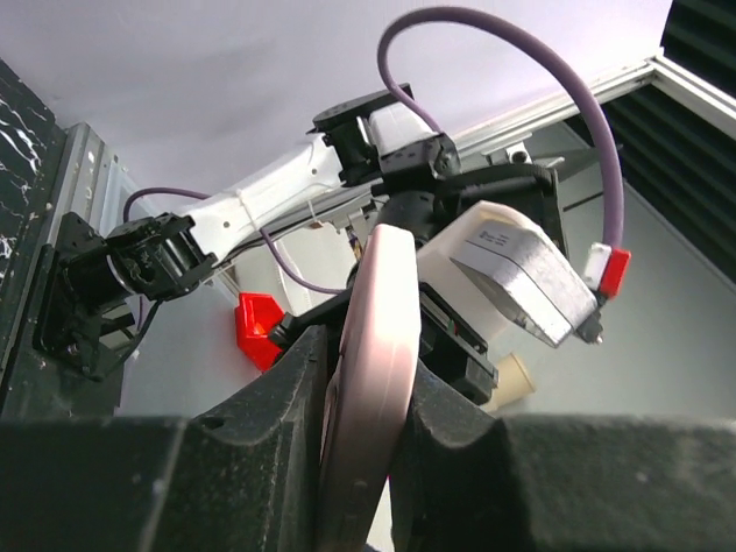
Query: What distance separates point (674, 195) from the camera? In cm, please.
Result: 274.2
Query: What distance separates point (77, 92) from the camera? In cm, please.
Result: 60.7
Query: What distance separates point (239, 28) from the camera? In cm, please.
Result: 60.5
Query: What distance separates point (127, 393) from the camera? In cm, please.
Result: 51.0
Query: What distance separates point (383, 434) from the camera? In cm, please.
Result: 9.0
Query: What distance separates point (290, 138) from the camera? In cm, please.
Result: 76.7
